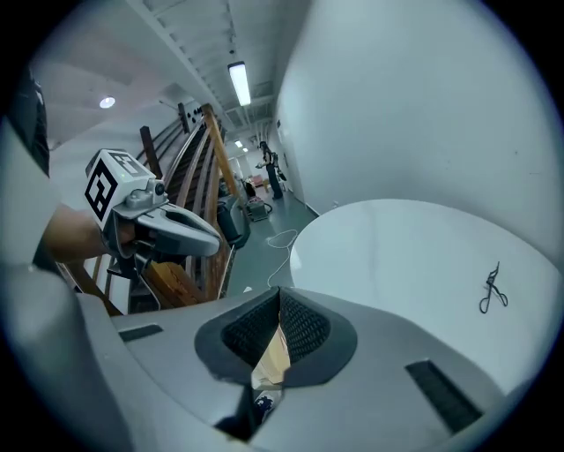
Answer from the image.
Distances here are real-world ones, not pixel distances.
Prompt: Between point (229, 250) and point (222, 292), how far is it?
Response: 643 mm

Prompt: Work out how far point (327, 274) is from the camera's viewpoint.
Response: 256 mm

Prompt: I want to know how far point (364, 193) is from point (286, 237).
Response: 1244 mm

Prompt: Estimate the camera's range to point (286, 237).
Response: 1910 mm

Prompt: what is distance of point (241, 191) to the camera
Response: 2616 mm

